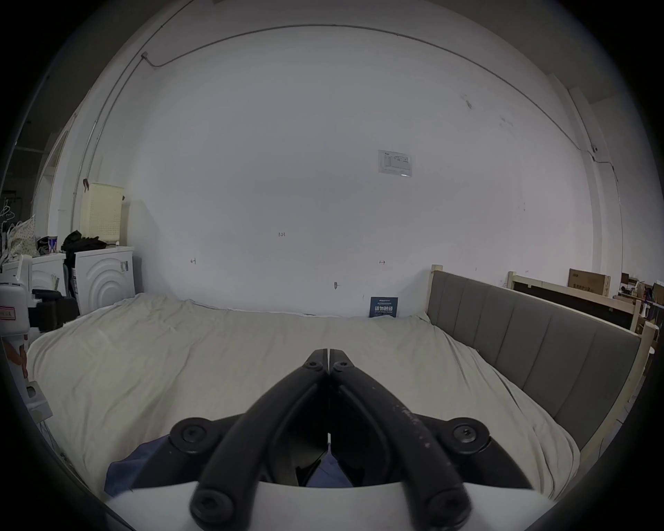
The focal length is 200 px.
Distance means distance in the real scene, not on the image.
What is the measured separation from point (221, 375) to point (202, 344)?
22.2cm

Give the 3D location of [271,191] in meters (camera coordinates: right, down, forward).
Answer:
(-0.373, -0.454, 1.109)

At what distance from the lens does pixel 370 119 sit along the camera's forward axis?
1.064m

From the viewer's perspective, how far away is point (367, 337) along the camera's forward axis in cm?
85.2

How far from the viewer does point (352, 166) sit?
3.628 ft

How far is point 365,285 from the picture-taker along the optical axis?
46.63 inches

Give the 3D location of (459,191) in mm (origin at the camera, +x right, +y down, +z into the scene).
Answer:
(893, -528, 1134)

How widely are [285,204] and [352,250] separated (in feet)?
1.596

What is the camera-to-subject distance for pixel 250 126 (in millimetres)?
1044

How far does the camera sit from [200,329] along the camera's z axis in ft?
2.402

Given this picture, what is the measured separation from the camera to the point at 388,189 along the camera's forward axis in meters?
1.128

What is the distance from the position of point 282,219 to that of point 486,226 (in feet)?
4.762

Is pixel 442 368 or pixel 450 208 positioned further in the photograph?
pixel 450 208

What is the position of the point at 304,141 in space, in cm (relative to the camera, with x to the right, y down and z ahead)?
(-17.4, -78.5, 107.6)

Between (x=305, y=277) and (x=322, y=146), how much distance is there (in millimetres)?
826

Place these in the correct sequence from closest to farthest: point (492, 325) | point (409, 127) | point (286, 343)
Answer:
point (492, 325) < point (286, 343) < point (409, 127)

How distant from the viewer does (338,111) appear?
1052 millimetres

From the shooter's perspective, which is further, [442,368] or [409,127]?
[409,127]

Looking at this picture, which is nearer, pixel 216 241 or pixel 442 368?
pixel 442 368

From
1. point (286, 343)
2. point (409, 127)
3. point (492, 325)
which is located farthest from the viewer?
point (409, 127)

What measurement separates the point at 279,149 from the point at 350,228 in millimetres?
687

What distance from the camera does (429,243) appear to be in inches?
46.05

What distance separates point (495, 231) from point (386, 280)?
0.998 meters
